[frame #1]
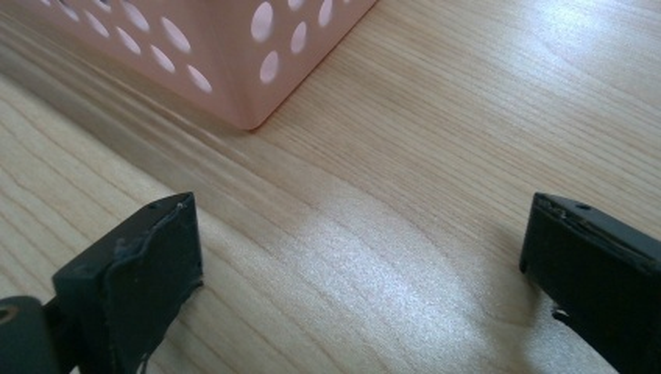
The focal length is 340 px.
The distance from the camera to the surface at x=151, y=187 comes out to eleven centimetres.
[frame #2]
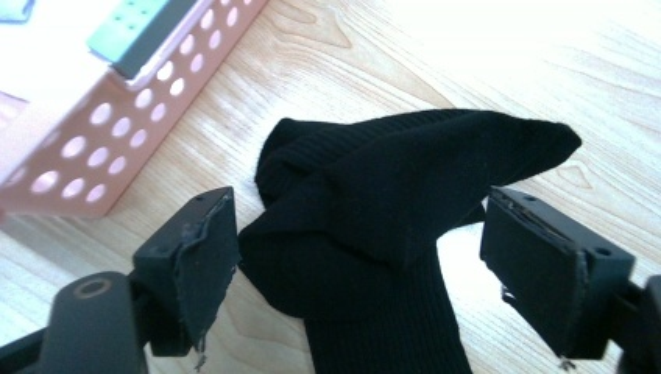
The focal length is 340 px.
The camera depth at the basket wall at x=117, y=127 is fourteen centimetres.
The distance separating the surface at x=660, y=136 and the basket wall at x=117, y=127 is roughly twenty-eight centimetres.
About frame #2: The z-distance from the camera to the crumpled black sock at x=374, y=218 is fifteen centimetres.
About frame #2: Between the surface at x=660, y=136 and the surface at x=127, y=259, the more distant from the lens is the surface at x=660, y=136.
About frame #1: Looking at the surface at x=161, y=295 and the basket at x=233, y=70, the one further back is the basket at x=233, y=70.
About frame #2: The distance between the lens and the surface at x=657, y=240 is nineteen centimetres.
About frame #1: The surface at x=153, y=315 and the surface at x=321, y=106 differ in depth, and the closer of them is the surface at x=153, y=315.
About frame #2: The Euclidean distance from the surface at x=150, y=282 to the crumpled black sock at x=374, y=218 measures ten centimetres.
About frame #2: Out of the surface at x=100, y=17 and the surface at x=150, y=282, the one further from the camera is the surface at x=100, y=17.
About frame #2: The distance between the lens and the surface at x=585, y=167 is nineteen centimetres.
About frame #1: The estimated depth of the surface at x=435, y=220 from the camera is ten centimetres.
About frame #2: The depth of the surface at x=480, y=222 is eighteen centimetres.
